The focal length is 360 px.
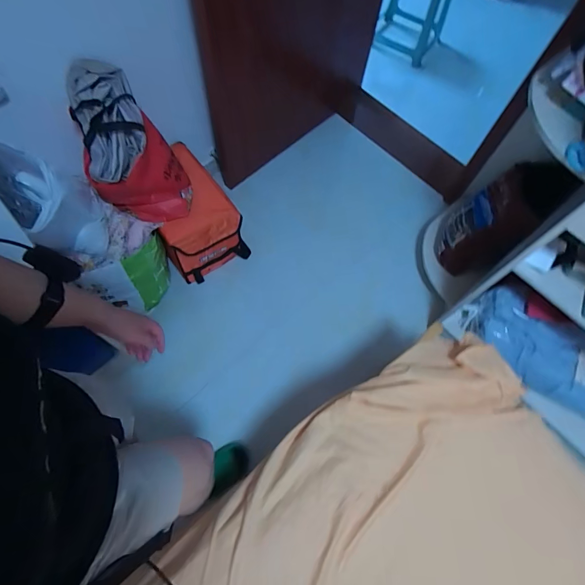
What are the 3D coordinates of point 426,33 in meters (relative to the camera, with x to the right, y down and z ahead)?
(0.783, -1.518, 2.117)

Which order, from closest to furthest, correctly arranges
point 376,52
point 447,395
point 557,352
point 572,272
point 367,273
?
point 447,395 → point 572,272 → point 557,352 → point 367,273 → point 376,52

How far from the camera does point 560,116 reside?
908 mm

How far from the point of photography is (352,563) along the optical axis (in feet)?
2.60

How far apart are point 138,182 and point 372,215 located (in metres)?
1.09

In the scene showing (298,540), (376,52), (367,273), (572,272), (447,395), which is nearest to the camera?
(298,540)

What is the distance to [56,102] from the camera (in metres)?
0.99

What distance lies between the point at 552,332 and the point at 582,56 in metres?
0.83

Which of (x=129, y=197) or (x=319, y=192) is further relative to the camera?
(x=319, y=192)

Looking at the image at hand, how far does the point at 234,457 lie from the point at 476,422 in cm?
79.6

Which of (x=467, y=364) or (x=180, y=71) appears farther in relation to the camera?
(x=180, y=71)

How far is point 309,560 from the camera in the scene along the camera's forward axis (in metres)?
0.76

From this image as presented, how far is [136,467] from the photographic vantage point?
57.8 cm

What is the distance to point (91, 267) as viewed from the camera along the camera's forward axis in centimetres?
116.5

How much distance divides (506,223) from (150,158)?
3.981ft

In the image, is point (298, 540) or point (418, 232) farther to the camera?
point (418, 232)

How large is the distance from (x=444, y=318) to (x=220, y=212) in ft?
3.05

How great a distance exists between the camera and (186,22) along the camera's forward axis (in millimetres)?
1118

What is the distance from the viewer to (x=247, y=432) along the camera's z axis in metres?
1.34

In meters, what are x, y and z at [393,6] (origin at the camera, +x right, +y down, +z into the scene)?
(0.598, -1.700, 2.149)

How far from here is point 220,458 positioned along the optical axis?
1.25 m

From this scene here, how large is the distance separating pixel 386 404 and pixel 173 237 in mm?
883

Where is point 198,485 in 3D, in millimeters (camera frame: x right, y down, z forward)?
(-204, 419, 785)
